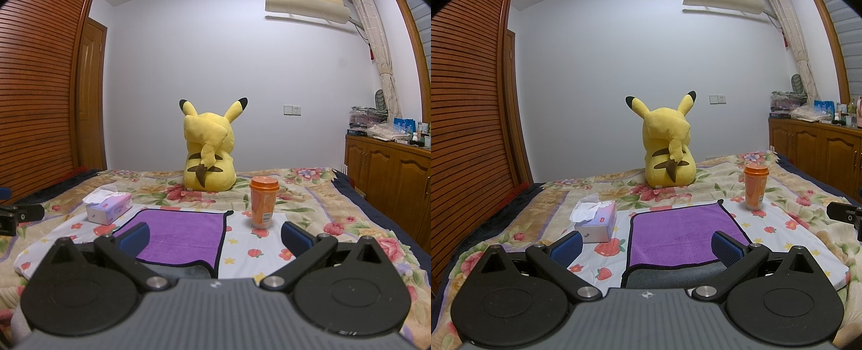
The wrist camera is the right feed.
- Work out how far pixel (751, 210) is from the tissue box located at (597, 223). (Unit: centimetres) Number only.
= 45.9
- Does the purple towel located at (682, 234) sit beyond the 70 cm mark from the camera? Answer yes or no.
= No.
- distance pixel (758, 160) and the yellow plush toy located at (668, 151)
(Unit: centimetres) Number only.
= 60.5
